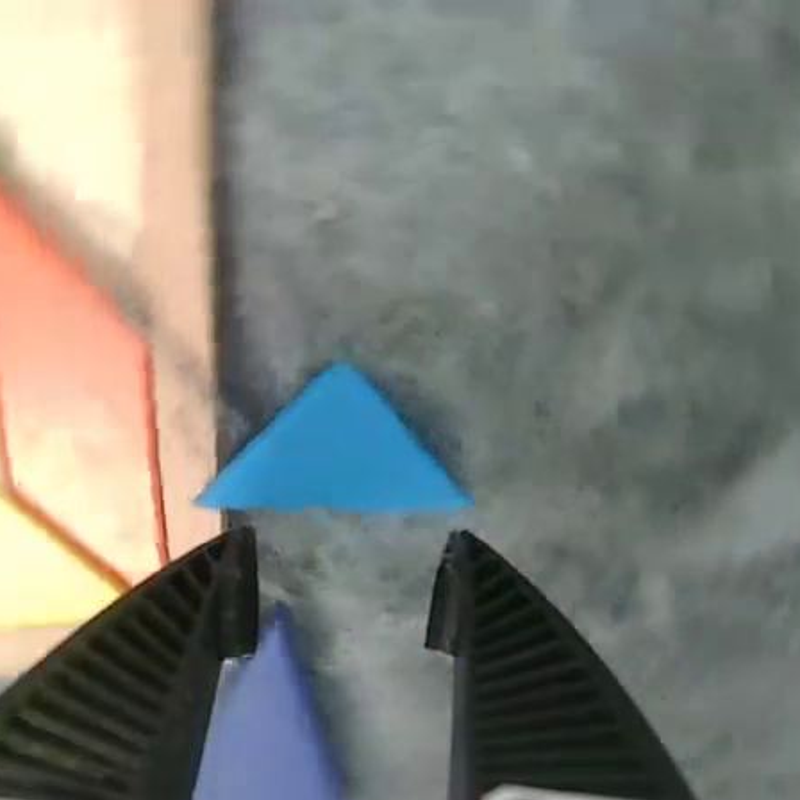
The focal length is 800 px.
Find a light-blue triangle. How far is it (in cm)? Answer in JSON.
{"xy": [336, 450], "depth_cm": 13.8}
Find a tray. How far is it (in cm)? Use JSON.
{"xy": [175, 215], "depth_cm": 12.9}
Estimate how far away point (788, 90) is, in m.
0.13
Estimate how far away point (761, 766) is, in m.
0.16
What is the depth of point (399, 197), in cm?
13.5
